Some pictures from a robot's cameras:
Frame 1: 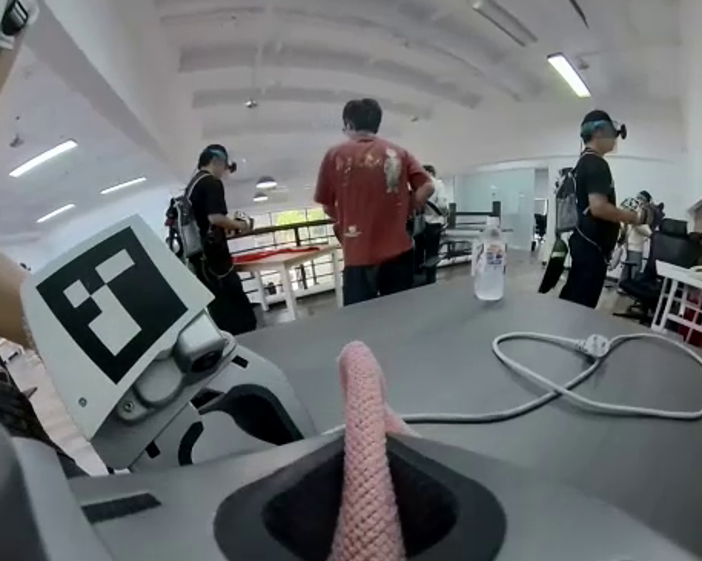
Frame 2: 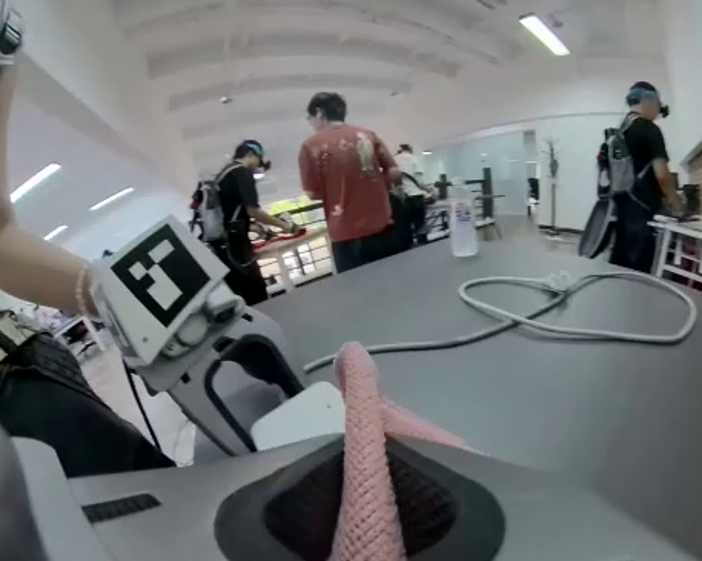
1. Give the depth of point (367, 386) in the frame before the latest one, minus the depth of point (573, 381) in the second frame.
-2.3 in
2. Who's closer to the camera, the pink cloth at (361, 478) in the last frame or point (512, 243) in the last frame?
the pink cloth at (361, 478) in the last frame
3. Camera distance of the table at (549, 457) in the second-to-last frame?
5.2 in
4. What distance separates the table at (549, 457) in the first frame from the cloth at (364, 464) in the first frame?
8.3 in
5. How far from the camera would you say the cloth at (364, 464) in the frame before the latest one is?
2.6 in
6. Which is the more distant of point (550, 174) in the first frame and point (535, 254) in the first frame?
point (535, 254) in the first frame
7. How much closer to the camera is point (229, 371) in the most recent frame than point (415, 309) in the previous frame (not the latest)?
8.2 in
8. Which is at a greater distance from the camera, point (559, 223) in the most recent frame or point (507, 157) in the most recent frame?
point (507, 157) in the most recent frame
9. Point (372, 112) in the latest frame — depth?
179.3 in
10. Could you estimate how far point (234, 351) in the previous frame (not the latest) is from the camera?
5.8 in
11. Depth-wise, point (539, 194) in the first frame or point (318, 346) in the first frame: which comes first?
point (318, 346) in the first frame
